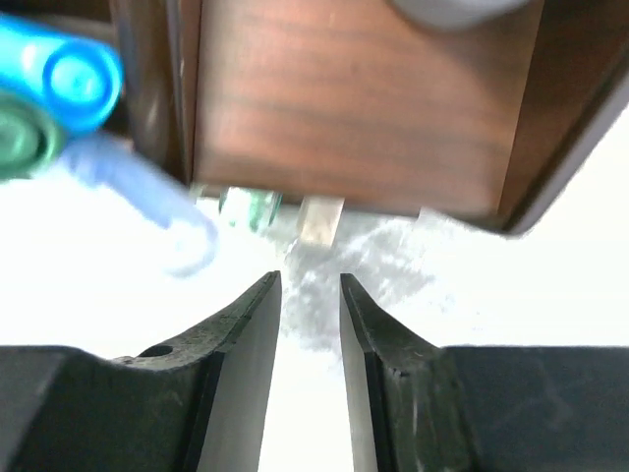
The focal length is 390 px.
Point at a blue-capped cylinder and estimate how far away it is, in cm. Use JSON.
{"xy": [69, 74], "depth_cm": 5.2}
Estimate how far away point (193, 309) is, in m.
0.172
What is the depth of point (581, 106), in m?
0.069
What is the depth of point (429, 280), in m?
0.189
